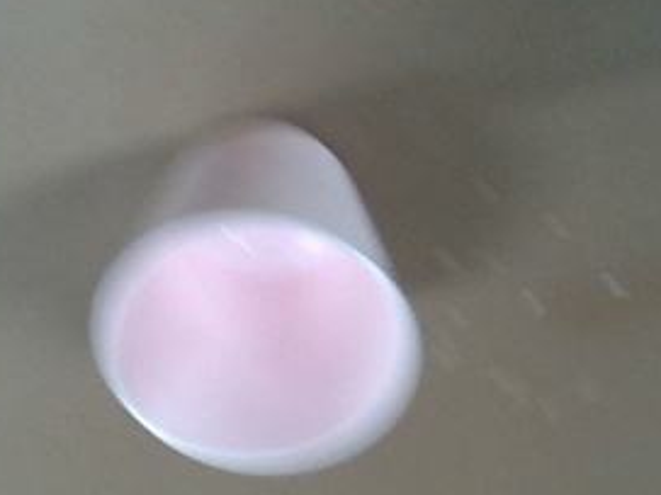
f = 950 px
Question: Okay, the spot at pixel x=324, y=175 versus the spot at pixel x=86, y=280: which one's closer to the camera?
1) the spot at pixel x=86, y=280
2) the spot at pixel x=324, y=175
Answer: 2

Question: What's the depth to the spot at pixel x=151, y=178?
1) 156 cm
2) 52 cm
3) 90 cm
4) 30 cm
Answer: 4

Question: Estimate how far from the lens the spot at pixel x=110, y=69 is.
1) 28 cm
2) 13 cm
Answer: 1

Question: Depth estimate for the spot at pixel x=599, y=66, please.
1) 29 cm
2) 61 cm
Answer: 1

